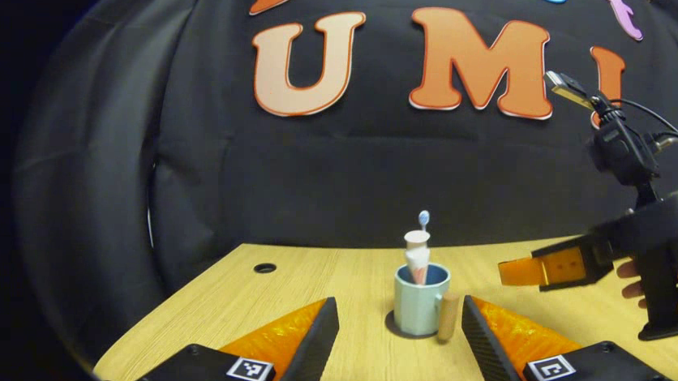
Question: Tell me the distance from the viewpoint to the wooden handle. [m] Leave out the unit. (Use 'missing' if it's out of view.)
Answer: 0.283

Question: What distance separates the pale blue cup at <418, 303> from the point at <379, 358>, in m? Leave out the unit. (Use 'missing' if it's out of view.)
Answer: 0.111

